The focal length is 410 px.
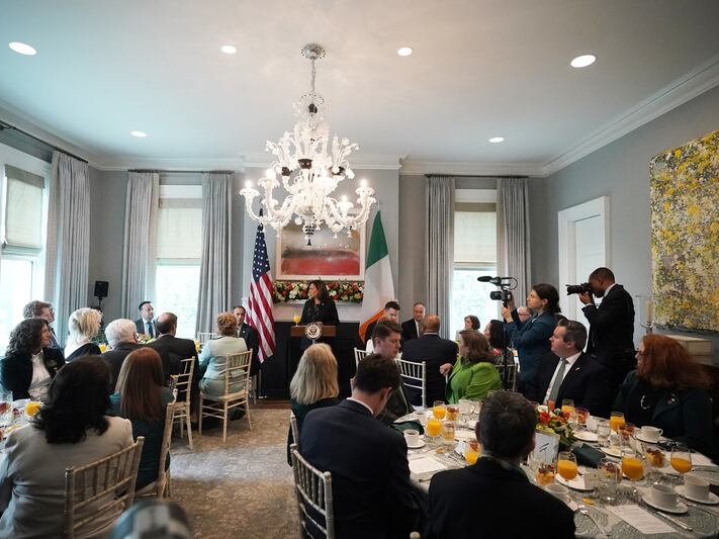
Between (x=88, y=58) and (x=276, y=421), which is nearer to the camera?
(x=88, y=58)

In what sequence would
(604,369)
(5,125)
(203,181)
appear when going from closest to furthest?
(604,369)
(5,125)
(203,181)

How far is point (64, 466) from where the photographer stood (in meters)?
1.70

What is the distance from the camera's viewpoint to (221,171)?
672 cm

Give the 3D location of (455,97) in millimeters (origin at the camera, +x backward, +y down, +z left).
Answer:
(-4454, -1850, -1029)

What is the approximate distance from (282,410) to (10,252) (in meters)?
3.95

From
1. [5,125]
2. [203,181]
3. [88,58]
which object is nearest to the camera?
[88,58]

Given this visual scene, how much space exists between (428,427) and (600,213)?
444 cm

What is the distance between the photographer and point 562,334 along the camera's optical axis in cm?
295

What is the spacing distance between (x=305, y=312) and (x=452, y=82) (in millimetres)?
3553

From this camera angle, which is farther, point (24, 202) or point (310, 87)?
point (24, 202)

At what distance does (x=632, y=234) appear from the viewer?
192 inches

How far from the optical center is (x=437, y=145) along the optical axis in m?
5.99

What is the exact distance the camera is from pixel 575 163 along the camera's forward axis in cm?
612

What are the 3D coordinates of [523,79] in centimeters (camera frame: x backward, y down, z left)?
(-406, -185, -159)

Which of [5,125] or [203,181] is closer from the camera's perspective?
[5,125]

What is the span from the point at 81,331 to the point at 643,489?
428cm

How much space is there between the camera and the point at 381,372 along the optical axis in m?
1.91

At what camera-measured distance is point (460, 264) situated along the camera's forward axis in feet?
22.6

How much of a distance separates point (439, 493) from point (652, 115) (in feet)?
16.4

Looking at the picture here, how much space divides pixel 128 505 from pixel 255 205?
495cm

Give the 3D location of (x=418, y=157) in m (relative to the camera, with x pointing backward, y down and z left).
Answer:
(-6.57, -1.79, -0.93)

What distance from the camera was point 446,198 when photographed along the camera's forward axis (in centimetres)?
673
